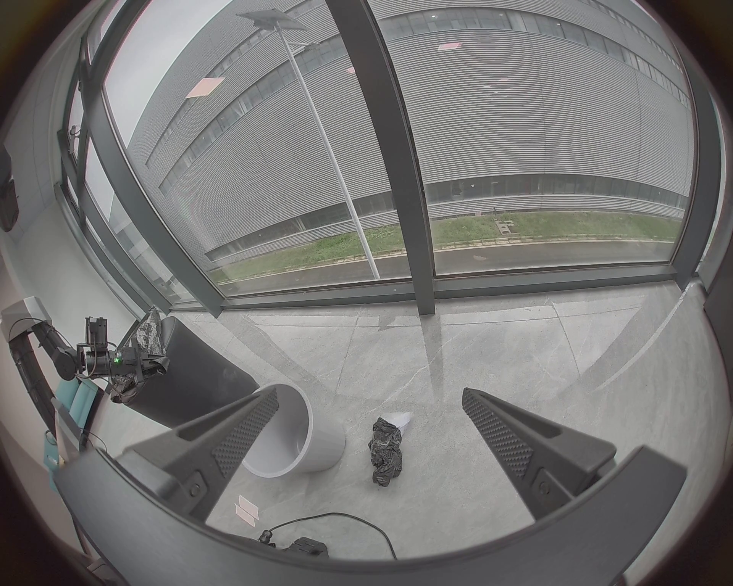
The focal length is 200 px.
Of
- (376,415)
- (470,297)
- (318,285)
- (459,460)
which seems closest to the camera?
(459,460)

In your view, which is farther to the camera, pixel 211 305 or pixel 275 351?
pixel 211 305

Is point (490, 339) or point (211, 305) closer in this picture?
point (490, 339)

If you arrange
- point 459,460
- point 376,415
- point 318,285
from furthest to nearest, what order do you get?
point 318,285
point 376,415
point 459,460

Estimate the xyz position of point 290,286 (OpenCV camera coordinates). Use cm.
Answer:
(-39.6, -4.0, 100.3)

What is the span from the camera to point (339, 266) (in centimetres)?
82.4

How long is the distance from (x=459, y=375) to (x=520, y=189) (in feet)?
1.869

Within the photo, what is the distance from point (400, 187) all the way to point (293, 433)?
2.471ft

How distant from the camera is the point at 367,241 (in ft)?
2.293

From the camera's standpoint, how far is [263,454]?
0.377 m

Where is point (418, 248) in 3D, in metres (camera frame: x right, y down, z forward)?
(0.143, -0.124, 0.518)

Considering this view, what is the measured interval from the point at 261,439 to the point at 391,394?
39.4 centimetres

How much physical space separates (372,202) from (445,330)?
48.8cm

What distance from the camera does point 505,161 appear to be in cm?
39.7

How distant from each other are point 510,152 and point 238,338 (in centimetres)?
141.8

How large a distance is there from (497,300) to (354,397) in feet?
1.992

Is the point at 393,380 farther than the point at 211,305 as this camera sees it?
No

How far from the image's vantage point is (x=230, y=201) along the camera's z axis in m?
0.654

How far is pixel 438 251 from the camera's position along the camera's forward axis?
66.1 cm

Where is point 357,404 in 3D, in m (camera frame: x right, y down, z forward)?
(-0.027, 0.350, 0.572)

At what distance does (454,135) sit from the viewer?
15.81 inches

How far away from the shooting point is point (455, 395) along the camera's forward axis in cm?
49.4

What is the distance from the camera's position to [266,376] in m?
0.748
